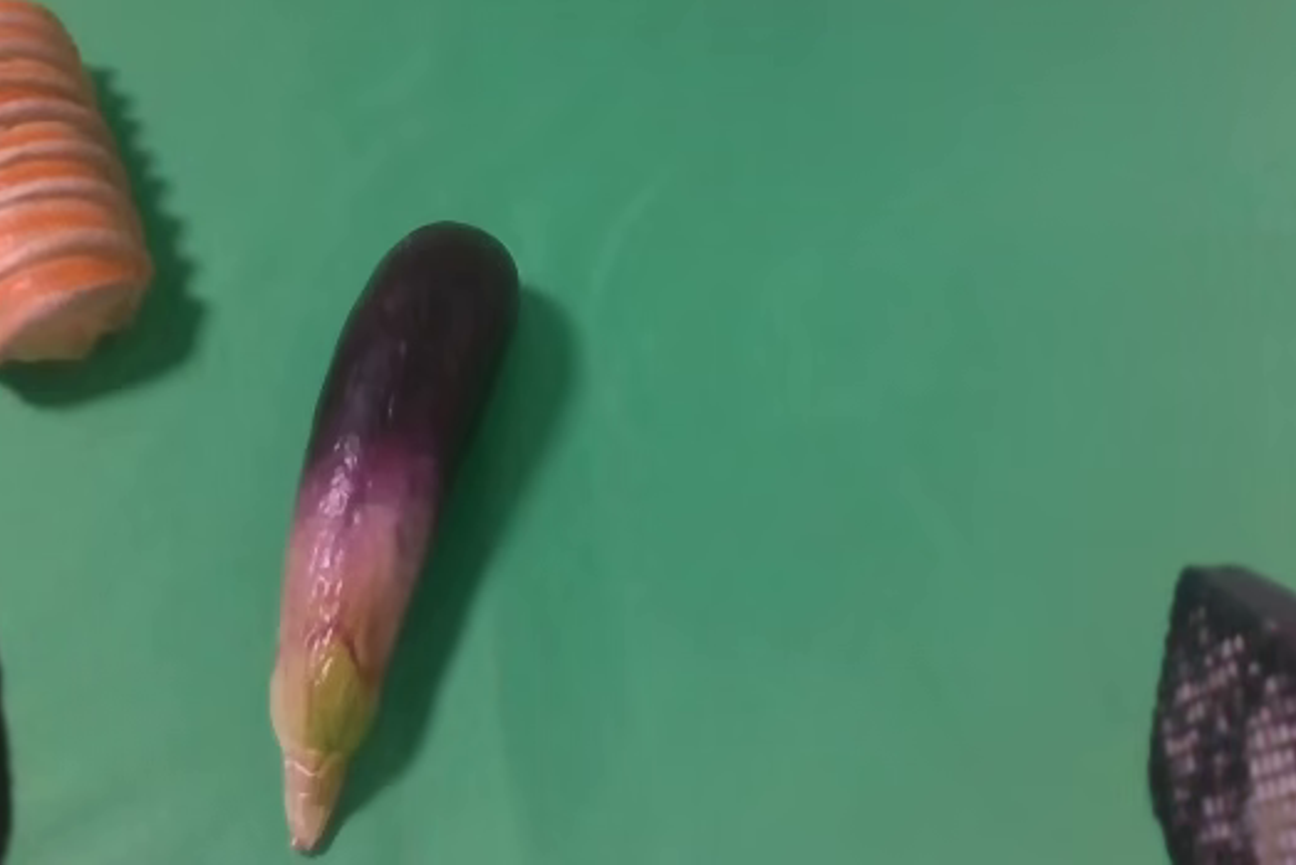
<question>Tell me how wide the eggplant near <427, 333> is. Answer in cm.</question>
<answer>roughly 3.4 centimetres</answer>
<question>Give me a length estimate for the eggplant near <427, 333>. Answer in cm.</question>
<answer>roughly 15.3 centimetres</answer>
